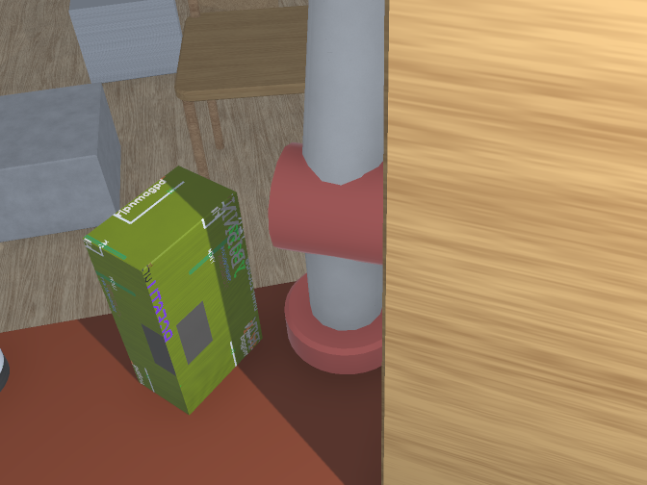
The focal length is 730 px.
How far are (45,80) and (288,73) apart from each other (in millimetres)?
1337

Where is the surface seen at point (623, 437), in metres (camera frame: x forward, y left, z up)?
(0.359, -0.149, -0.097)

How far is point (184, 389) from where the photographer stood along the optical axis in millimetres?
586

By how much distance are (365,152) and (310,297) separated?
163 mm

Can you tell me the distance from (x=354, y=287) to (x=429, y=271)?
0.26 meters

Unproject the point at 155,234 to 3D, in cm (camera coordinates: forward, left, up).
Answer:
(51.1, 11.8, 0.6)

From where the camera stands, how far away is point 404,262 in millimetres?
332

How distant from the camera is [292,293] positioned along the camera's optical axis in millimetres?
653

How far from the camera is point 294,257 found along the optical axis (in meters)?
1.99

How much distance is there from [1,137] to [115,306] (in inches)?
66.55

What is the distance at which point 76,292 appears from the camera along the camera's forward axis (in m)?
1.94

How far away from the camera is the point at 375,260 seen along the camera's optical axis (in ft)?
1.77

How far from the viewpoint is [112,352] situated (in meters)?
0.66

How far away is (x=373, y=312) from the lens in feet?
2.03

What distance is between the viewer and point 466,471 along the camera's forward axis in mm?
435

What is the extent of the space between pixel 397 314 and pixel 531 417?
92 millimetres

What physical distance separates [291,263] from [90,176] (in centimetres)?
59.8

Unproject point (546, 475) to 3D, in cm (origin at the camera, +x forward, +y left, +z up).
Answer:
(40.7, -12.6, -13.2)

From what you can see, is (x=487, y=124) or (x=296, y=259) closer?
(x=487, y=124)
